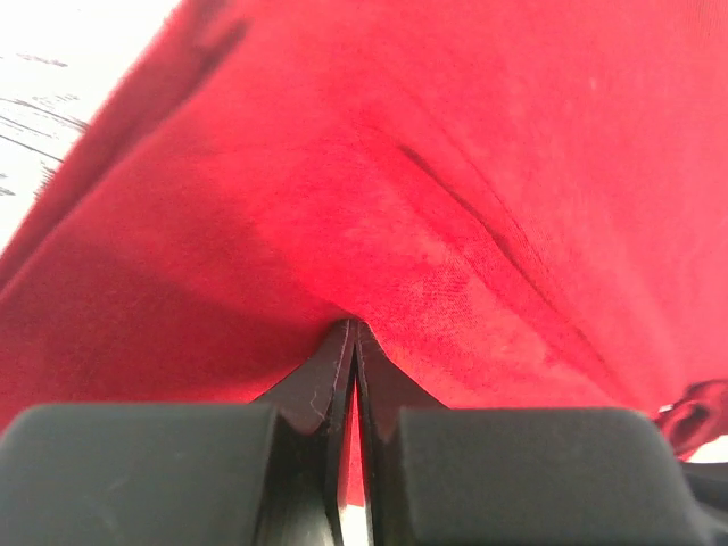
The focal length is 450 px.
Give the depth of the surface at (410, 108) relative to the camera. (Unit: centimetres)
11.0
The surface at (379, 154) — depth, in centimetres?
11.3
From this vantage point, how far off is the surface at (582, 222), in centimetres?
16.9
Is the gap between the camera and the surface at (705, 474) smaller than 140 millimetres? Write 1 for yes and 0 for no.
0
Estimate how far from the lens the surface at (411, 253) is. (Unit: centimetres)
13.6
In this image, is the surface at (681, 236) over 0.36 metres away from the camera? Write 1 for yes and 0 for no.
0
